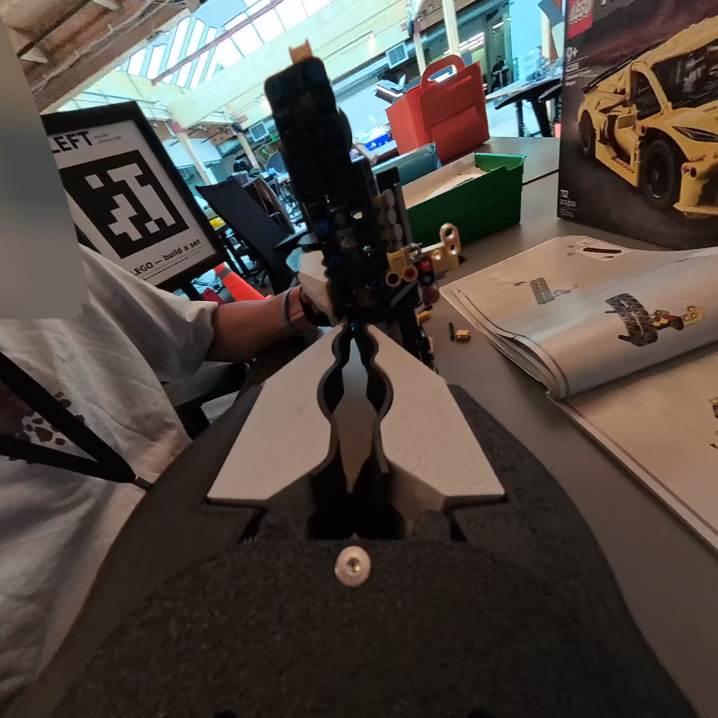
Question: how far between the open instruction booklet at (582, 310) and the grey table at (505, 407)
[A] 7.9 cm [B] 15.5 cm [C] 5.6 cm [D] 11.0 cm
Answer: [D] 11.0 cm

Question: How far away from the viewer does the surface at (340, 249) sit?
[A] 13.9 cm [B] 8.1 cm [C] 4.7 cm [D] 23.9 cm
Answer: [A] 13.9 cm

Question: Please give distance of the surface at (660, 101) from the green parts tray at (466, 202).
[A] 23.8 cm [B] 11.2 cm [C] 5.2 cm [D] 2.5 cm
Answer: [A] 23.8 cm

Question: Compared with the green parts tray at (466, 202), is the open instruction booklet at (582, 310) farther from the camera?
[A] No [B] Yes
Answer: [A] No

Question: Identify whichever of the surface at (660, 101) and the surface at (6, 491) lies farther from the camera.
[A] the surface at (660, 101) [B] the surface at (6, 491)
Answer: [A] the surface at (660, 101)

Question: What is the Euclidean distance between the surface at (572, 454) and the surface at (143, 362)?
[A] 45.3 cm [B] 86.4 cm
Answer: [A] 45.3 cm

